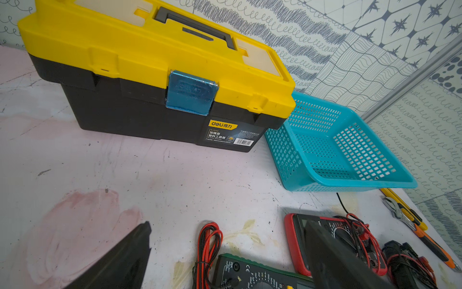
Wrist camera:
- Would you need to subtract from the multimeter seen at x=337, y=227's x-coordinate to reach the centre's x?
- Yes
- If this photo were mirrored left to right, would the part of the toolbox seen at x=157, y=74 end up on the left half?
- No
